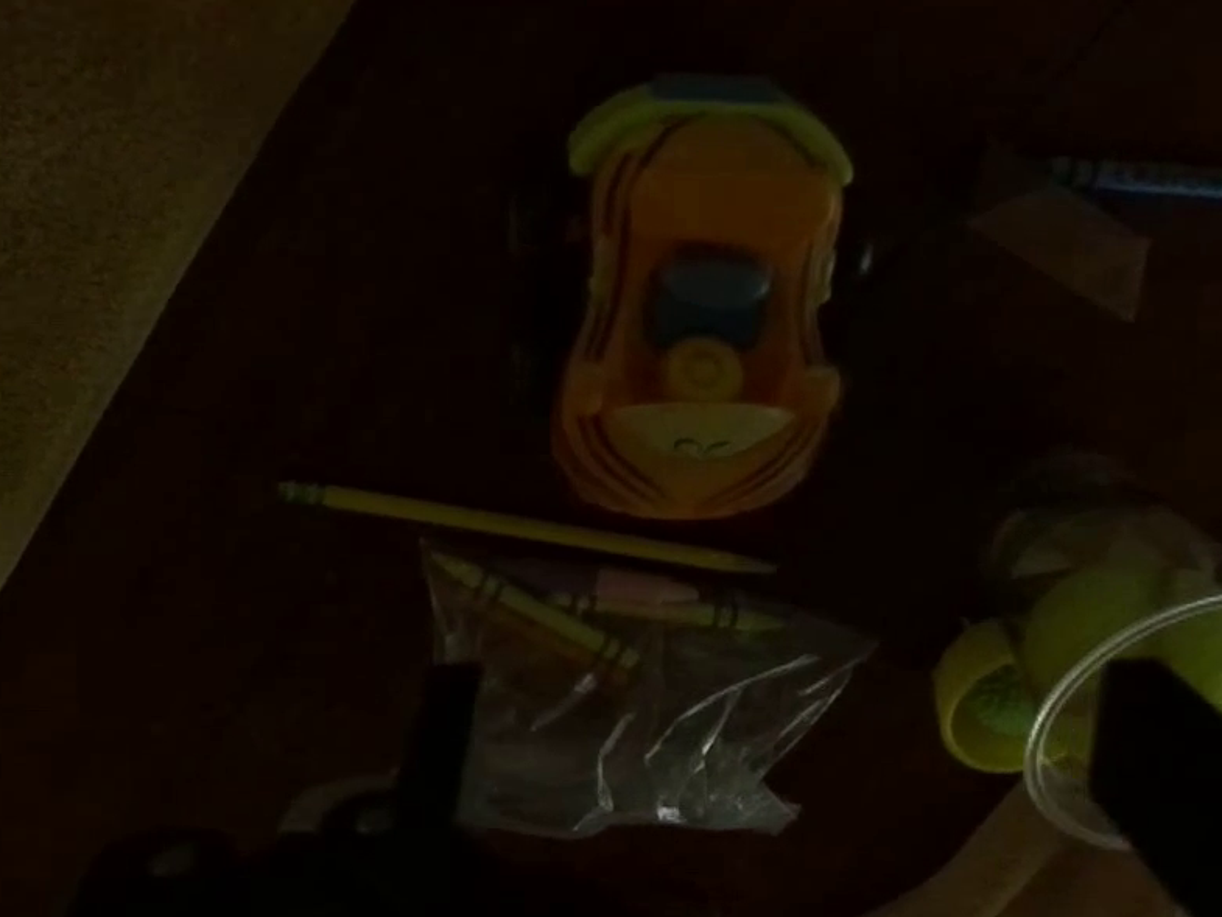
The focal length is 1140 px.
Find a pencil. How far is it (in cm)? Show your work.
Pixel: (425, 512)
Edge pixels: (278, 488), (773, 569)
Apparent span = √((773 − 278)² + (569 − 488)²) = 502 px
True span ≈ 16.9 cm
Distance from the camera = focal length × true span / apparent span = 1140 × 16.9 / 502 = 38.4 cm
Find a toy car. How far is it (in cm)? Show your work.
Pixel: (695, 399)
Edge pixels: (690, 518), (714, 79)
Apparent span = √((714 − 690)² + (518 − 79)²) = 440 px
True span ≈ 11.5 cm
Distance from the camera = focal length × true span / apparent span = 1140 × 11.5 / 440 = 29.8 cm
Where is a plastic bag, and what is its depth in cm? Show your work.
Pixel: (660, 679)
Edge pixels: (617, 824), (650, 574)
Apparent span = √((650 − 617)² + (824 − 574)²) = 252 px
True span ≈ 8.8 cm
Distance from the camera = focal length × true span / apparent span = 1140 × 8.8 / 252 = 39.8 cm
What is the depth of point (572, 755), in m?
0.39
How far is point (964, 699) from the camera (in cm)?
39.6
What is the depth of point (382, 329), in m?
0.34
